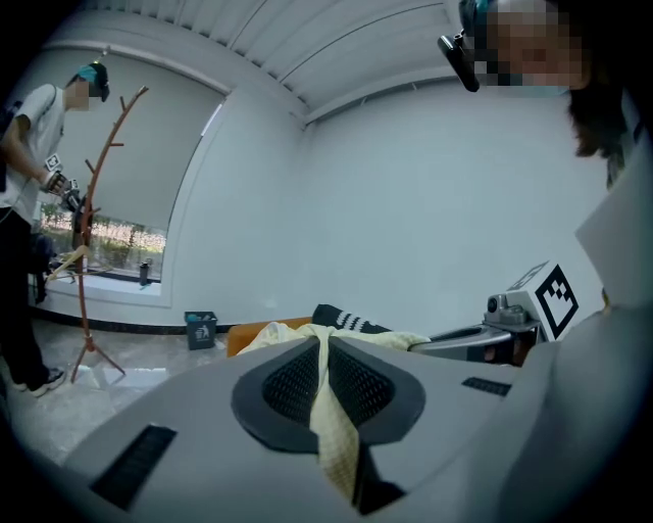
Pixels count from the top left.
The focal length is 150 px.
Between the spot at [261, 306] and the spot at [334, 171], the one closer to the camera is the spot at [334, 171].
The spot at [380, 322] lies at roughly 84.4 centimetres from the camera.
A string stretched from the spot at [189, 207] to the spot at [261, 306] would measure 118.7 centimetres.
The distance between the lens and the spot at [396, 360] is 6.9 centimetres.
